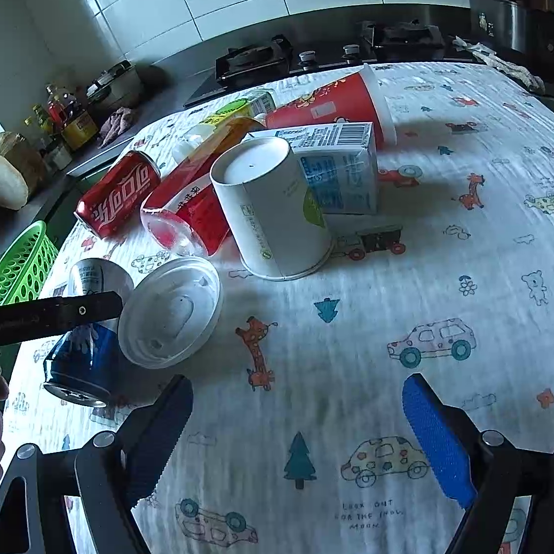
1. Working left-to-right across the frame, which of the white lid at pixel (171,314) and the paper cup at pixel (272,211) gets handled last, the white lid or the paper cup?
the paper cup
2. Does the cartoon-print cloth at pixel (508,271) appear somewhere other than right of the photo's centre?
no
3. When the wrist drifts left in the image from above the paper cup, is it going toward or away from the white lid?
toward
